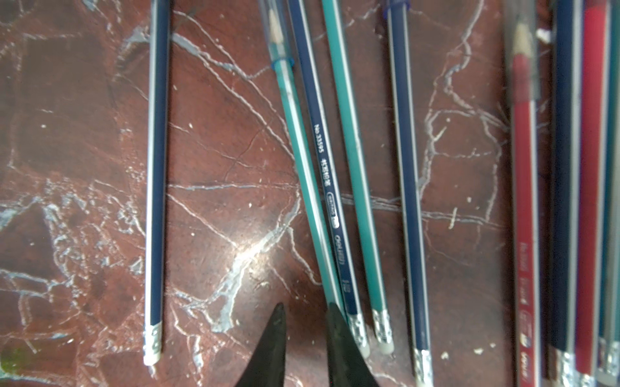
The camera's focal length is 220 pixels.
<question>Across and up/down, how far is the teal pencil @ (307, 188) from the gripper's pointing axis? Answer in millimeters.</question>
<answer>Right 1 mm, up 45 mm.</answer>
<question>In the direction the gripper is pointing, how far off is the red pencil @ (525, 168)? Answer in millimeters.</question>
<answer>20 mm.</answer>
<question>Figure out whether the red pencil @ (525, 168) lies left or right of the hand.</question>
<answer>Right.</answer>
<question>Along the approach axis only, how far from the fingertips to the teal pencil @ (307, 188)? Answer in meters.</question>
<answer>0.025 m.</answer>
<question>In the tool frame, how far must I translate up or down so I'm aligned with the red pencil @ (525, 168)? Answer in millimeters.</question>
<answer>Up 56 mm.</answer>
